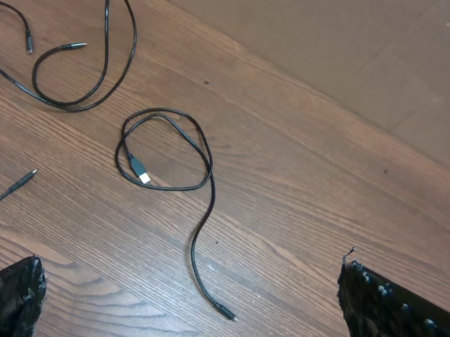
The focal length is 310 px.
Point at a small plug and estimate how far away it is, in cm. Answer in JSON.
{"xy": [138, 168], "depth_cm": 45.4}
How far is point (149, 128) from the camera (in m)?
0.498
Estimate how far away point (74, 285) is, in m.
0.372
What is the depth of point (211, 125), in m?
0.536
